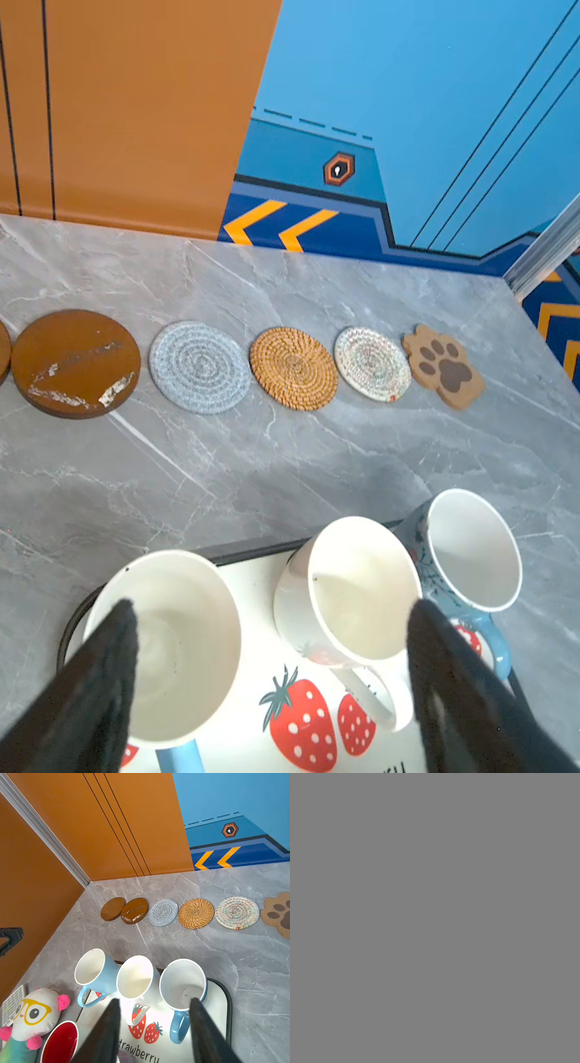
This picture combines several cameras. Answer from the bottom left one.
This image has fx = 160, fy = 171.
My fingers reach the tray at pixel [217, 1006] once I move 122 mm to the right, 216 mm down and 150 mm forward.
